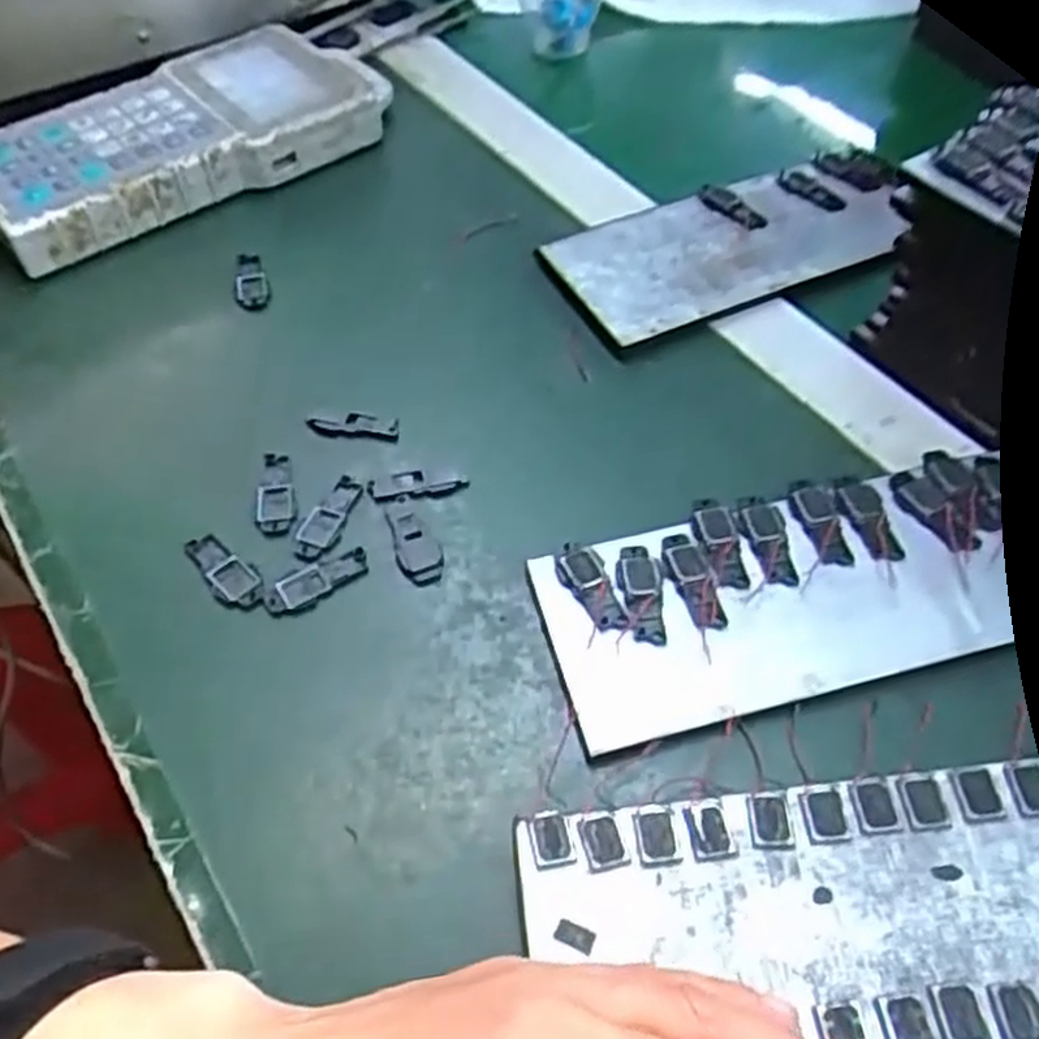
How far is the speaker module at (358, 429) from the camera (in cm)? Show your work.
Edges: (305, 421), (399, 429)
Real size ≈ 4.0 cm
Size in the image = √((399 − 305)² + (429 − 421)²) = 94 px
Focal length ≈ 970 px
Distance = focal length × real size ÷ size in the image = 970 × 4.0 ÷ 94 = 41.3 cm
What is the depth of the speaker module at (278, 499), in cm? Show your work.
Edges: (274, 453), (274, 536)
Real size ≈ 3.3 cm
Size in the image = 536 − 453 = 83 px
Distance = focal length × real size ÷ size in the image = 970 × 3.3 ÷ 83 = 38.6 cm
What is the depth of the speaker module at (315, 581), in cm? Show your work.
Edges: (265, 607), (367, 560)
Real size ≈ 4.2 cm
Size in the image = √((367 − 265)² + (607 − 560)²) = 112 px
Distance = focal length × real size ÷ size in the image = 970 × 4.2 ÷ 112 = 36.4 cm
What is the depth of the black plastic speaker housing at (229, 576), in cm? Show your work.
Edges: (204, 535), (252, 608)
Real size ≈ 3.3 cm
Size in the image = √((252 − 204)² + (608 − 535)²) = 87 px
Distance = focal length × real size ÷ size in the image = 970 × 3.3 ÷ 87 = 36.8 cm
